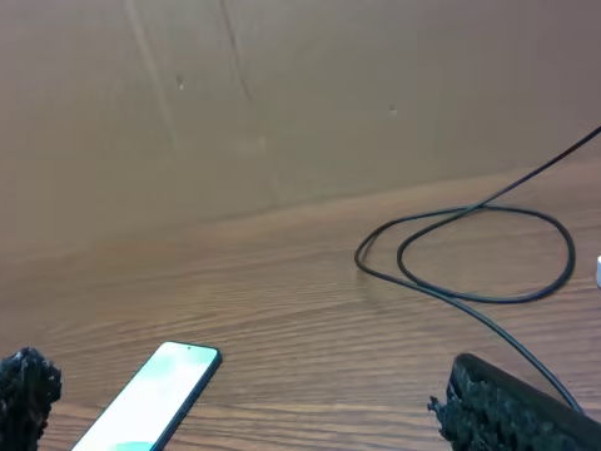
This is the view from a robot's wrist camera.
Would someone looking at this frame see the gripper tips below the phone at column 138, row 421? No.
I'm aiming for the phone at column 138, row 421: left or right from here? Going by the photo, left.
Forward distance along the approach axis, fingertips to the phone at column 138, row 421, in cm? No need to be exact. About 16 centimeters.
